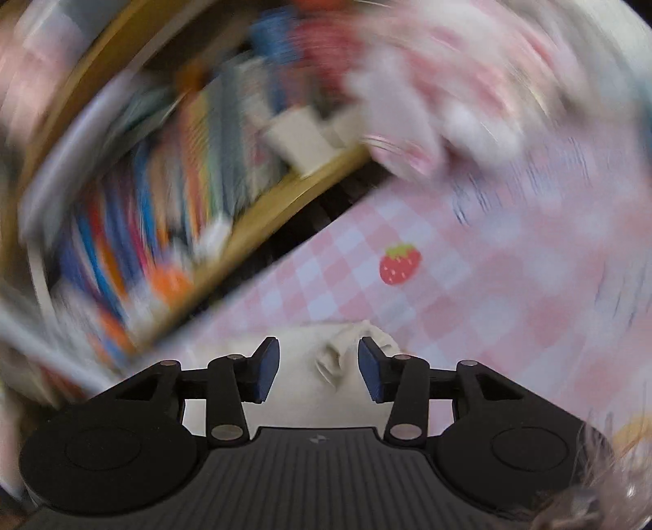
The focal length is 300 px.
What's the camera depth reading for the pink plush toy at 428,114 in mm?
213 mm
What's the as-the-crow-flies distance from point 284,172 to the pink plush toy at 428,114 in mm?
219 mm
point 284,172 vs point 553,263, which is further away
Point 284,172
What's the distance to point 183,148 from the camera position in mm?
345 mm
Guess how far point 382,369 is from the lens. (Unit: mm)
98 mm
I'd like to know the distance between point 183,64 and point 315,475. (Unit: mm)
433 mm
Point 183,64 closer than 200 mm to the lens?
No
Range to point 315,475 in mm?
45 mm
